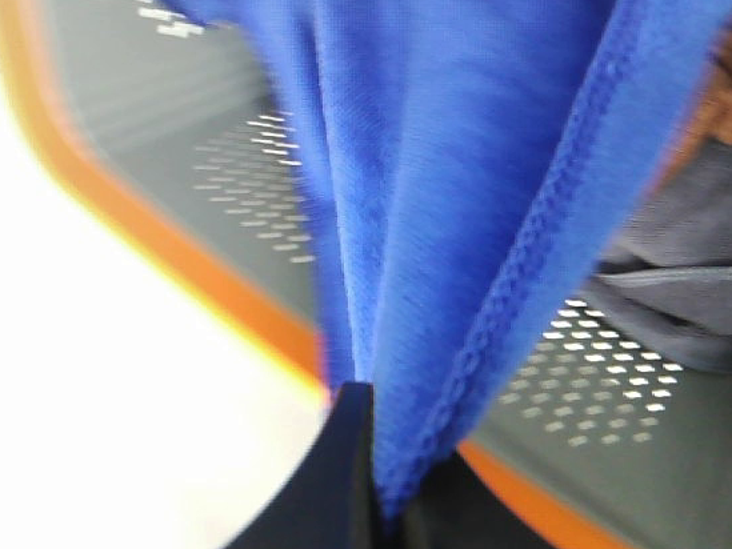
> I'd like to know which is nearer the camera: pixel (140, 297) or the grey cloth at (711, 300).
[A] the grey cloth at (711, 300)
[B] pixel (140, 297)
[A] the grey cloth at (711, 300)
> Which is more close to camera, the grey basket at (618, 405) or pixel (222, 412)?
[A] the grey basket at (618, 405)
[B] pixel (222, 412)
[A] the grey basket at (618, 405)
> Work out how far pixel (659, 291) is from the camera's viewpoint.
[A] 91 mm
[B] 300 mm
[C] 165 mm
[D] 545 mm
[B] 300 mm
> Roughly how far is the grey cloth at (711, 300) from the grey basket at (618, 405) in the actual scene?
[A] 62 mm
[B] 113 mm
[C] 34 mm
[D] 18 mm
[A] 62 mm
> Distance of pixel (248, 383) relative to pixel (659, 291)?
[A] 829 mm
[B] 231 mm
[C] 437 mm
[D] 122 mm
[B] 231 mm
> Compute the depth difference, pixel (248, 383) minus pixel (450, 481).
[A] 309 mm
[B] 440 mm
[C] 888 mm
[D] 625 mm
[A] 309 mm
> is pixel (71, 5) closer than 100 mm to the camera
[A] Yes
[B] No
[B] No
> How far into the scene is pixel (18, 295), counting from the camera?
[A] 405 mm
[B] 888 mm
[A] 405 mm
